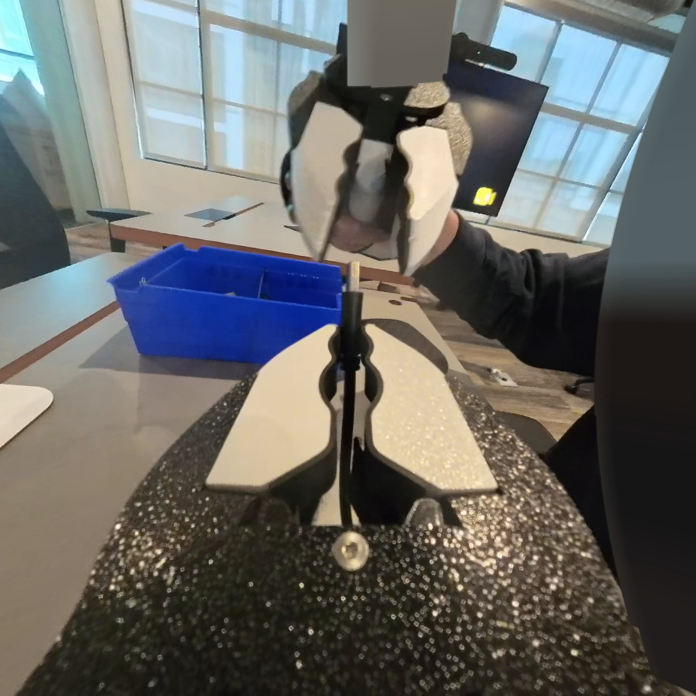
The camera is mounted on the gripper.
* **the surface at column 65, row 584 or the surface at column 642, row 39 farther away:** surface at column 642, row 39
* **the surface at column 567, row 14 depth (from camera) (meters):** 2.92
* **the surface at column 572, row 187 or the surface at column 261, row 485 nearer camera:** surface at column 261, row 485
* **spatial distance the surface at column 30, row 69 to the surface at column 642, row 39 (meters):** 6.24
* **the surface at column 567, row 14 to the surface at column 572, row 187 straight line (meters):** 1.70
* **the surface at column 261, row 485 distance from the surface at column 65, row 584 (meters):** 0.22
